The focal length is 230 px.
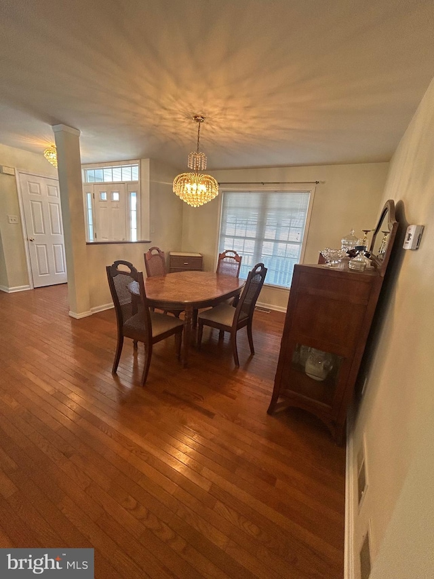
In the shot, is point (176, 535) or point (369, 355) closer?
point (176, 535)

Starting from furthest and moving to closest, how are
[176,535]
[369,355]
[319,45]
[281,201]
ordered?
[281,201], [369,355], [319,45], [176,535]

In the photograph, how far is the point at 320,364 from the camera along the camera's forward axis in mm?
1646

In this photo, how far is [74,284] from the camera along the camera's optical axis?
10.0 feet

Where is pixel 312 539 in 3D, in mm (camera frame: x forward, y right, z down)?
(1062, 452, 1178)

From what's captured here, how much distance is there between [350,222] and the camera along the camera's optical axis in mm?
3410

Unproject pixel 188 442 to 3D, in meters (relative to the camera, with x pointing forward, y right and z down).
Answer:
(1.49, -0.19, 1.01)

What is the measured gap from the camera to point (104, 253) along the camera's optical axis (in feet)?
11.0

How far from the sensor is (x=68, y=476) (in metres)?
1.25

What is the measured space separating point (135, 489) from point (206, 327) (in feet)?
6.87

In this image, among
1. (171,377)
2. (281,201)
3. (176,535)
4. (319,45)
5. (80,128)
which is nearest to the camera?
(176,535)

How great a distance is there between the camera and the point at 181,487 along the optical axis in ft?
4.07

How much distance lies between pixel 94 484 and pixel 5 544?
0.36m

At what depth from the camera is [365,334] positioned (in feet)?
4.48

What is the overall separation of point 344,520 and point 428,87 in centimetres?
262

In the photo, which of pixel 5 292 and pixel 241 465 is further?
pixel 5 292

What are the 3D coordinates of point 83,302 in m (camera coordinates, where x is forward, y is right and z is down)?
(3.19, -1.89, 0.18)

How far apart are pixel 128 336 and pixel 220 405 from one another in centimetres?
100

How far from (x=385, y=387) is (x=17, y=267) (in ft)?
17.4

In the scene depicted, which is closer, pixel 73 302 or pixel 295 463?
pixel 295 463

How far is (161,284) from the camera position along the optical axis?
250cm

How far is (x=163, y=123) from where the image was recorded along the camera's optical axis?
237 centimetres

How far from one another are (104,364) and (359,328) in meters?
2.20
